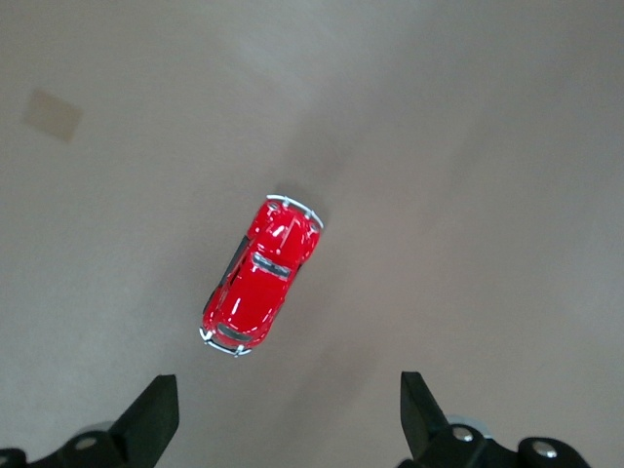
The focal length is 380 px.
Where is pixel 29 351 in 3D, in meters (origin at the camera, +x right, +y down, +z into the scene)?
(-0.196, 0.078, 0.257)

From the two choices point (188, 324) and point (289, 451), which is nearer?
point (188, 324)

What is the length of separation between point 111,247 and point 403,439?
0.902ft

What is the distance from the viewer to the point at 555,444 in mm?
95

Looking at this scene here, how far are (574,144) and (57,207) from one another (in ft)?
1.225

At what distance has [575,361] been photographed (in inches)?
12.93

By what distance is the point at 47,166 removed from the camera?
0.777 ft

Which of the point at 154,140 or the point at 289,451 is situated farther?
the point at 289,451

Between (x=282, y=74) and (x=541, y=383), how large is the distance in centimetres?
33.1

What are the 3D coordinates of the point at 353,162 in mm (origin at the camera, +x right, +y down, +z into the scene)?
(27, -53, 266)

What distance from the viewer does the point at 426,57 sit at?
0.851ft

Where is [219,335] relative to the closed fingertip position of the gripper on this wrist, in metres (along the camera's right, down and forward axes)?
(-0.054, 0.004, 0.090)

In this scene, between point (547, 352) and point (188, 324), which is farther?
point (547, 352)

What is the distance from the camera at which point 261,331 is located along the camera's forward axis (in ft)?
0.828

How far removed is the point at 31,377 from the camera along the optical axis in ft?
0.855

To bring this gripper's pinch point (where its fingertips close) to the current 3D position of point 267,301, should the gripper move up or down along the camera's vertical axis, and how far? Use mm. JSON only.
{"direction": "up", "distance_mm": 21}

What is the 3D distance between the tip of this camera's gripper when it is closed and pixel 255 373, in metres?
0.133

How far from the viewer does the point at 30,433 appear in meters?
0.268

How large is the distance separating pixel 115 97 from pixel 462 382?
1.099ft

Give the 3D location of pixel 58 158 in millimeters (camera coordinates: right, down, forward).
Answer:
(-162, -50, 237)

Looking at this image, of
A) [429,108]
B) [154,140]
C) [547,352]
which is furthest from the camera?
[547,352]

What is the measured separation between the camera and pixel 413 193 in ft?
0.909

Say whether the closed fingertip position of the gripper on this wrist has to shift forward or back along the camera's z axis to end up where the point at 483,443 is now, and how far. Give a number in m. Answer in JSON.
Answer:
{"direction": "back", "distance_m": 0.064}

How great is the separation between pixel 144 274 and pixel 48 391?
109mm

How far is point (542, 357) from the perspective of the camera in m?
0.322

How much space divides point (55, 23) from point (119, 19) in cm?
3.6

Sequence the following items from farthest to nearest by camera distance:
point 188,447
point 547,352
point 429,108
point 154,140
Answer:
point 547,352, point 188,447, point 429,108, point 154,140
